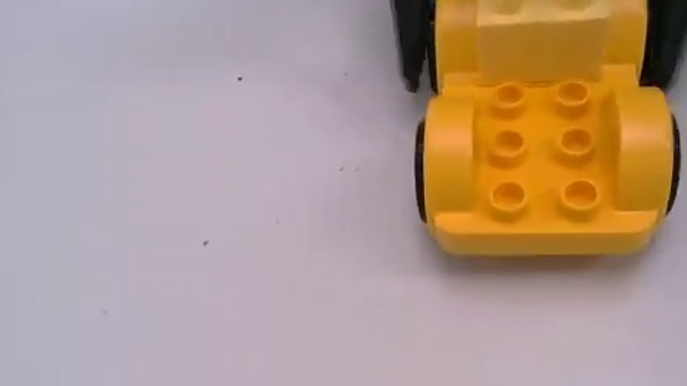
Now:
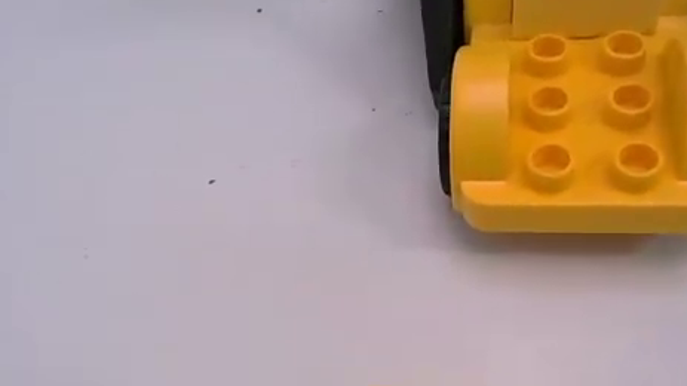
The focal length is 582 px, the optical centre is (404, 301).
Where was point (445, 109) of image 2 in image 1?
[420, 150]
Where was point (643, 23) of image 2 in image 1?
[589, 72]
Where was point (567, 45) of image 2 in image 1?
[525, 92]
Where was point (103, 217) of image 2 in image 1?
[132, 254]
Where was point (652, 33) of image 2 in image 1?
[598, 79]
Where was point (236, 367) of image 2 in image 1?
[250, 380]
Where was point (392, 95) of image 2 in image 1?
[378, 135]
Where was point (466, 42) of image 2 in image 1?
[438, 91]
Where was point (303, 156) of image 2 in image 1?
[302, 193]
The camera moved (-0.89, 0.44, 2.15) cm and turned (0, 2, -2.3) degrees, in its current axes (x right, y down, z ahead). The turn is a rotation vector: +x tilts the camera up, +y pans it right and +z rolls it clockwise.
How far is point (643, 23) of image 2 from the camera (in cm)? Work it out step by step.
Match in image 1: (589, 72)
Lens distortion: small
Corrected for the turn = (589, 72) rotated by (0, -2, 2.3) degrees = (576, 82)
Disparity in x = 576 - 643 = -67 px
Pixels from centre = 576 - 404 = 172 px
Depth = (focal length · move right - pixels from centre · move ahead) / disparity = (582 · (-0.89) - 172 · 2.15) / (-67) = (-517.98 - 369.8) / (-67) = -887.78 / (-67) = 13.3 cm
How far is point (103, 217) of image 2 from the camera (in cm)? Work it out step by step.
Match in image 1: (132, 254)
Lens distortion: small
Corrected for the turn = (132, 254) rotated by (0, -2, 2.3) degrees = (109, 242)
Disparity in y = 242 - 217 = 25 px
Pixels from centre = 242 - 301 = -59 px
Depth = (focal length · move down - pixels from centre · move ahead) / disparity = (582 · 0.44 - (-59) · 2.15) / 25 = (256.08 - (-126.85)) / 25 = 382.93 / 25 = 15.3 cm
